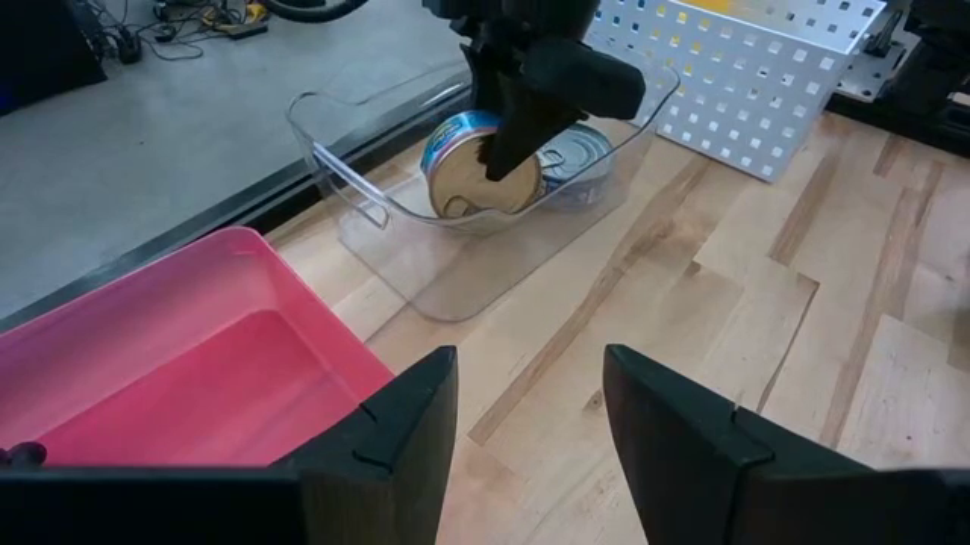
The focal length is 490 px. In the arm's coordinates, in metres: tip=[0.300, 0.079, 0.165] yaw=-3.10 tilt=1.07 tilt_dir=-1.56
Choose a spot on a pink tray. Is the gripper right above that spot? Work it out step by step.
Pink tray: pixel (197, 365)
Going straight down, the gripper lands: below the picture
Error right in the picture ~ -0.188 m
Error up in the picture ~ 0.105 m
Picture right, in the arm's axes = (cos(yaw), sin(yaw)) = (cos(-3.10), sin(-3.10)) = (-0.999, -0.042)
Picture up, in the arm's axes = (-sin(yaw), cos(yaw)) = (0.042, -0.999)
Move = error right * picture right + error up * picture up = -0.188 * (-0.999, -0.042) + 0.105 * (0.042, -0.999) = (0.192, -0.097) m
New position = tip + move = (0.300, 0.079) + (0.192, -0.097) = (0.492, -0.018) m
Distance to move = sqrt(0.192**2 + (-0.097)**2) = 0.215 m
Lined up (within 0.02 m)? 0.215 >= 0.02, so no
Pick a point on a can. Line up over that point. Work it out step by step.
Can: pixel (463, 191)
Going straight down, the gripper lands: below the picture
Error right in the picture ~ -0.023 m
Error up in the picture ~ 0.218 m
Picture right, in the arm's axes = (cos(yaw), sin(yaw)) = (cos(-3.10), sin(-3.10)) = (-0.999, -0.042)
Picture up, in the arm's axes = (-sin(yaw), cos(yaw)) = (0.042, -0.999)
Move = error right * picture right + error up * picture up = -0.023 * (-0.999, -0.042) + 0.218 * (0.042, -0.999) = (0.032, -0.217) m
New position = tip + move = (0.300, 0.079) + (0.032, -0.217) = (0.332, -0.138) m
Distance to move = sqrt(0.032**2 + (-0.217)**2) = 0.219 m
Lined up before moving (within 0.02 m)? 0.219 >= 0.02, so no
